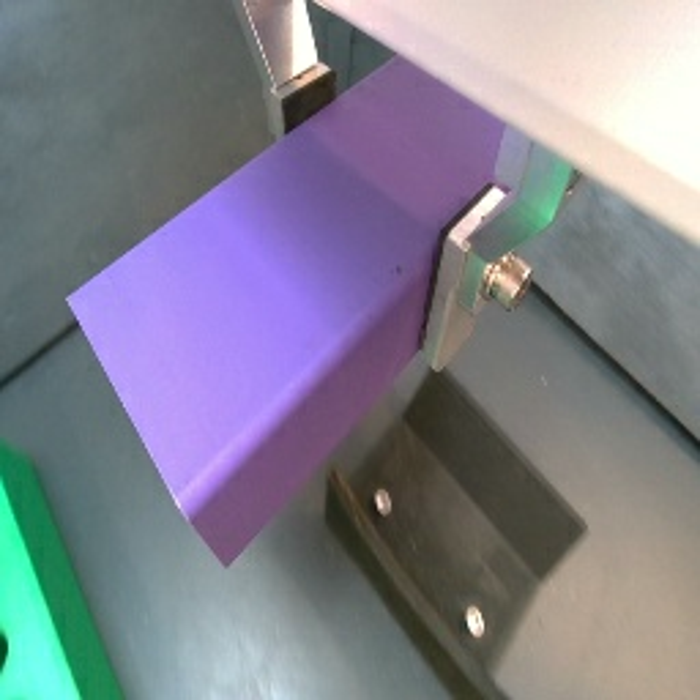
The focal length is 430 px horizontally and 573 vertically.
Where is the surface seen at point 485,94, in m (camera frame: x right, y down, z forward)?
(0.024, -0.033, 0.071)

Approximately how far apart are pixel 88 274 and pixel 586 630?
0.390m

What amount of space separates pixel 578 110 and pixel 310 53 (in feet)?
0.367

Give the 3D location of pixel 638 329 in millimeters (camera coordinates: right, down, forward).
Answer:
(226, -13, 324)

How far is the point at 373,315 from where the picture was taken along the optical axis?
0.118 meters

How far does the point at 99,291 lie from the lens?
123mm

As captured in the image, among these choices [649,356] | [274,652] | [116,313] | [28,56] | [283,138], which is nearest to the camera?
[116,313]

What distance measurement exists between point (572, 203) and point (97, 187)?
0.367 m

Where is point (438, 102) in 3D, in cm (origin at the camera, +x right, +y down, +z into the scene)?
(3.5, -6.9, 15.6)

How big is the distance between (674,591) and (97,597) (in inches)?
14.44

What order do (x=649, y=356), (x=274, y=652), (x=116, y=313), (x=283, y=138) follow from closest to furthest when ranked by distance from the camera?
(x=116, y=313) < (x=283, y=138) < (x=274, y=652) < (x=649, y=356)

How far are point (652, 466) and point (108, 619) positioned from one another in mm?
376

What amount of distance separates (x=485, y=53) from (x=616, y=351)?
0.326 metres

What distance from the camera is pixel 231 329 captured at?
11.5cm

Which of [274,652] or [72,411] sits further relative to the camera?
[72,411]

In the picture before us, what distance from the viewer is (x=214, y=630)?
0.255 meters

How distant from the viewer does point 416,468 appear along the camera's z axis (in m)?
0.293

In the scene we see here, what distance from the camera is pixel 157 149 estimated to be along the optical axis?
1.100 ft

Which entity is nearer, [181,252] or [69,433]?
[181,252]

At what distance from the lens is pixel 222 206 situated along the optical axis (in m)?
0.136

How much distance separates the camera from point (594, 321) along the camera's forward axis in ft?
1.104

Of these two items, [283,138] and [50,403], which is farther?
[50,403]

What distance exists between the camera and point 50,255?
30.6cm
